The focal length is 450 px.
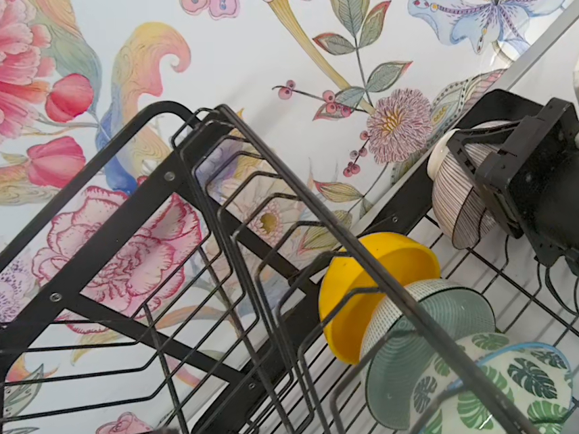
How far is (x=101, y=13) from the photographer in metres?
0.380

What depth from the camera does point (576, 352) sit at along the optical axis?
295 millimetres

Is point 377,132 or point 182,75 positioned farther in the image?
point 377,132

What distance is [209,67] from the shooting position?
0.425m

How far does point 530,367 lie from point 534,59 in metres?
0.398

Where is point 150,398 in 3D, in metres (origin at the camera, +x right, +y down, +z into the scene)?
(-0.146, 0.191, 0.580)

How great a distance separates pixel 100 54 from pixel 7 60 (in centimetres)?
5.7

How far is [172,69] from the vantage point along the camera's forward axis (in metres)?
0.416

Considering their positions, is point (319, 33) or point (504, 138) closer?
point (504, 138)

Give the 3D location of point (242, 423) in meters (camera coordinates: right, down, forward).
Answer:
(-0.037, 0.179, 0.455)

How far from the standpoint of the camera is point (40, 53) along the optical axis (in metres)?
0.382

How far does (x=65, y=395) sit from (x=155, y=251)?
6.73 inches

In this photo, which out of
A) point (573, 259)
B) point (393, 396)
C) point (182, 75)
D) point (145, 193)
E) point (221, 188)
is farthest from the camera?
point (221, 188)

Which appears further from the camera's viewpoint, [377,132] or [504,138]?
[377,132]

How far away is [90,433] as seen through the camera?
0.576 metres

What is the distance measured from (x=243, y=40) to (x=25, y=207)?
0.218 metres

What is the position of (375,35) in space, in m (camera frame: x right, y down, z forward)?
(0.090, -0.176, 0.459)

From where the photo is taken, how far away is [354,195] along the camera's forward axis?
1.777ft

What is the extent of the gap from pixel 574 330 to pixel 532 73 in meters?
0.295

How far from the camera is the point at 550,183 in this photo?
0.801ft

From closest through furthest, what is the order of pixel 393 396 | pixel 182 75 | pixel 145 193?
pixel 393 396
pixel 145 193
pixel 182 75

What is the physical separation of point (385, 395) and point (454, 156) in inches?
6.70

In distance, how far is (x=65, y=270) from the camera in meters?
0.319
